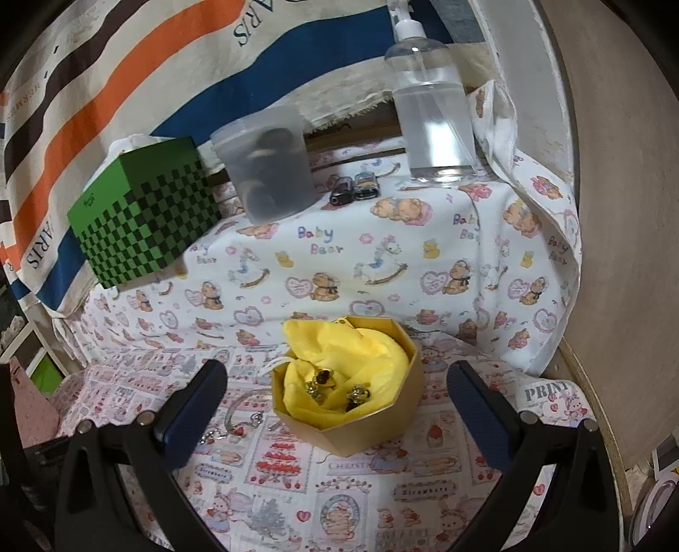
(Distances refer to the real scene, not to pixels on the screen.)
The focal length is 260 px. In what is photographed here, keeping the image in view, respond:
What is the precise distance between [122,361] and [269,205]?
41.6cm

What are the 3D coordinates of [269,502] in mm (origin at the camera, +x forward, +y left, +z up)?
(141, 52, -164)

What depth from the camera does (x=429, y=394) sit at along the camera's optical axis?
20.3 centimetres

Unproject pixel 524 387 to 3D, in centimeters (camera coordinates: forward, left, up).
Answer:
(17.4, -16.5, -8.9)

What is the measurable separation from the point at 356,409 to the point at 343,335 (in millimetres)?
84

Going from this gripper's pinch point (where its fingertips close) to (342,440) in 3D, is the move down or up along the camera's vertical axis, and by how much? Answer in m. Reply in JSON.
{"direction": "down", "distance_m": 0.068}

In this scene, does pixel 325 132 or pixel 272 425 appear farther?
pixel 325 132

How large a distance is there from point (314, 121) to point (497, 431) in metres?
0.296

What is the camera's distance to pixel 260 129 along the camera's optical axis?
18.5 centimetres

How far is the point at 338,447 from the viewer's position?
0.158 meters

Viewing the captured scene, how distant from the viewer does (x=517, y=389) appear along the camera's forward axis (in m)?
0.176

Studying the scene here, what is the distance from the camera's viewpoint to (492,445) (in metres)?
0.062

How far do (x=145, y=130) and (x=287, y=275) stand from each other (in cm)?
31.1

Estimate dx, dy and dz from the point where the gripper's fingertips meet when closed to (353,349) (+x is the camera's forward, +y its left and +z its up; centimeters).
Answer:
(10.2, -1.3, -2.1)

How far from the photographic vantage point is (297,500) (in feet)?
0.463

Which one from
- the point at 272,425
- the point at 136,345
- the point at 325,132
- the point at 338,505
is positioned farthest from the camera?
the point at 136,345

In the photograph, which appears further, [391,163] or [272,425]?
[391,163]

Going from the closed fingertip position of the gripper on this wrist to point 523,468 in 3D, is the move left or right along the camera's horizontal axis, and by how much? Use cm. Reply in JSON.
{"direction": "right", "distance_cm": 4.7}

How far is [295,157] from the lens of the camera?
8.65 inches

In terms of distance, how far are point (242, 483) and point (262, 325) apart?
176mm

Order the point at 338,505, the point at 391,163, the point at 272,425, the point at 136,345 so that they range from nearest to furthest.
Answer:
the point at 338,505
the point at 272,425
the point at 391,163
the point at 136,345

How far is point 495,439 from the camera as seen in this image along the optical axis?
6.1 centimetres

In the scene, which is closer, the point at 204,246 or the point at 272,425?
the point at 272,425

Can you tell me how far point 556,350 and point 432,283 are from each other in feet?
0.617

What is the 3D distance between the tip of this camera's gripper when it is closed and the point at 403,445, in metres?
0.103

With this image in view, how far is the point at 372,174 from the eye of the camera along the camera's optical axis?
26.9 cm

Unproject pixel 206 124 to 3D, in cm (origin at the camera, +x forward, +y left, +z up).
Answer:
(25.2, 16.6, 20.7)
